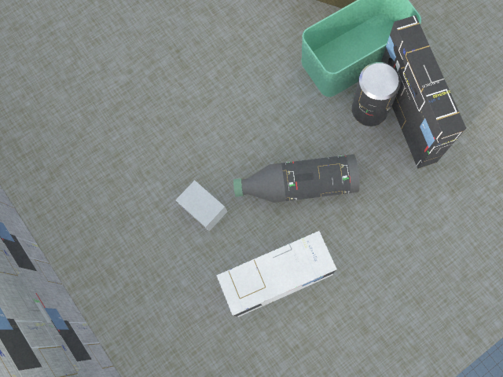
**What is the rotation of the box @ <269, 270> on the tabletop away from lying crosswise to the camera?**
Around 22°

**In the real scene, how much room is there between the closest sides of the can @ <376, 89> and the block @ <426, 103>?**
Around 0.007 m

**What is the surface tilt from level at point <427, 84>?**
Around 0°

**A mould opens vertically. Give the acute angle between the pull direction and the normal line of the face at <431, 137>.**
Around 90°

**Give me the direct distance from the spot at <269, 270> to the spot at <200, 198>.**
Around 0.182 m

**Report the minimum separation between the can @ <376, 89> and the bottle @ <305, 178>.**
Around 0.070 m

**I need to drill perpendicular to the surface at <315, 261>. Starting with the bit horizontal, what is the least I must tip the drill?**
Around 90°

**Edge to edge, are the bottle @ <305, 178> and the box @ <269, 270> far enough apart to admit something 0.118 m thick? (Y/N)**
N

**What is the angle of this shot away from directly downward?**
Around 15°

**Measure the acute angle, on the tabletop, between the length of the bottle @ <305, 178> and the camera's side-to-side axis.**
Around 6°

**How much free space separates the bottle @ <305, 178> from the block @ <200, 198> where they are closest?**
Around 0.024 m

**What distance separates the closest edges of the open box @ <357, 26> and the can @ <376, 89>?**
Around 0.024 m

